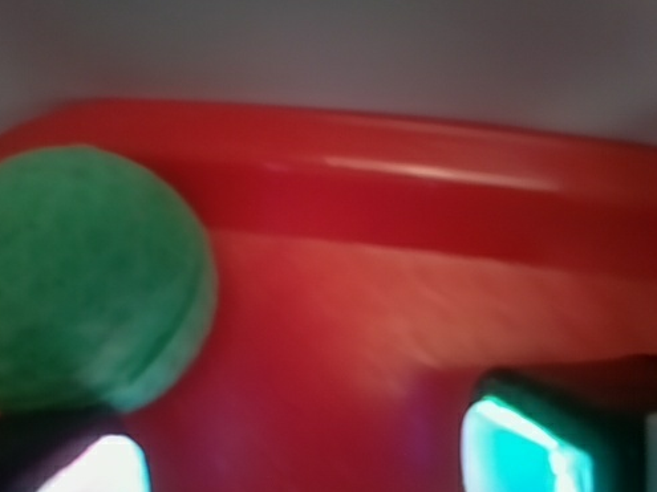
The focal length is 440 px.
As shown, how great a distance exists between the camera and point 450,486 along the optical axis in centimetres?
7.7

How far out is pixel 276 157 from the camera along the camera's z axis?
0.08m

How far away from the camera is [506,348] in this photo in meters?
0.08

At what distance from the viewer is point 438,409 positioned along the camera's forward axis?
81 mm
